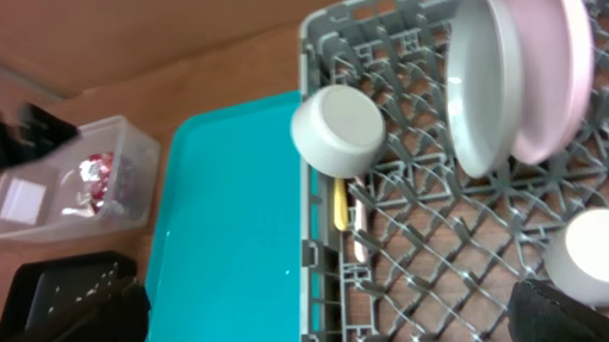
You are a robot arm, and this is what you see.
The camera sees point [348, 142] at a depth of 43.4 cm.
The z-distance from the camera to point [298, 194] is 56.8 cm.
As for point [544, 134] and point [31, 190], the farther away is point [31, 190].
